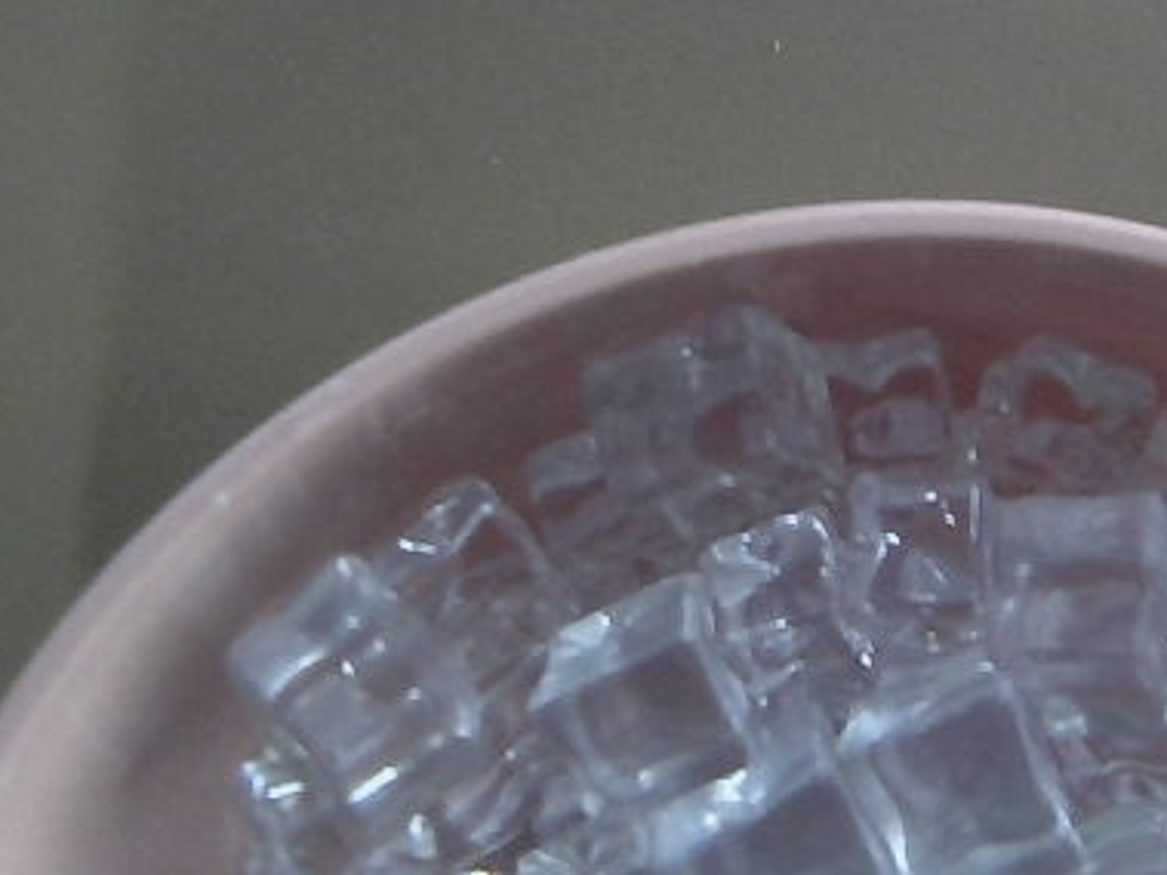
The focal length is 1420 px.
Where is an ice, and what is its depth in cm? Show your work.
Pixel: (645, 707)
Edges: (548, 732), (726, 665)
Apparent size = √((726 − 548)² + (732 − 665)²) = 190 px
Physical size ≈ 2.3 cm
Depth = focal length × physical size / apparent size = 1420 × 2.3 / 190 = 17.2 cm
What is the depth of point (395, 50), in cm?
23.2
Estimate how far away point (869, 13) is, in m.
0.235
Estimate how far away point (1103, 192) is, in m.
0.236
